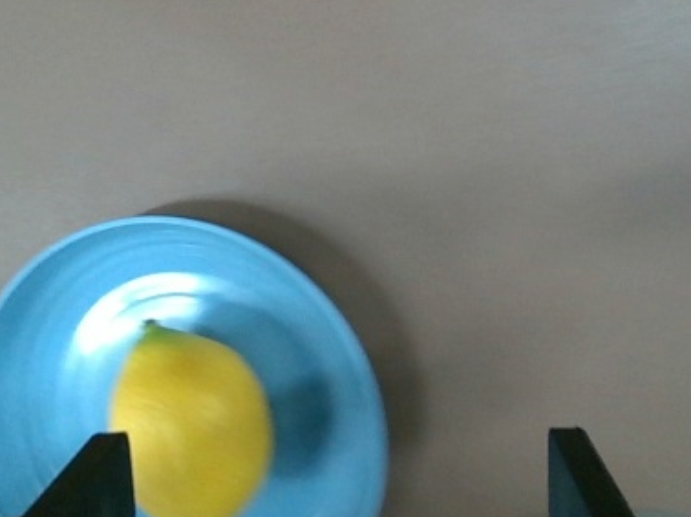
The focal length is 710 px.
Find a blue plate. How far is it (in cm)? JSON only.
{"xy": [35, 360], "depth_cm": 32.0}
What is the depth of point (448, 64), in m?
0.30
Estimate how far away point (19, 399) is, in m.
0.32
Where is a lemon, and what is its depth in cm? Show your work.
Location: (191, 432)
Edge pixels: (110, 411), (270, 456)
Apparent size = sqrt((270 - 110)^2 + (456 - 411)^2) = 166 px
Actual size: about 6.5 cm
Distance from the camera = focal length * actual size / apparent size = 710 * 6.5 / 166 = 27.8 cm
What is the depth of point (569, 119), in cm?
29.3
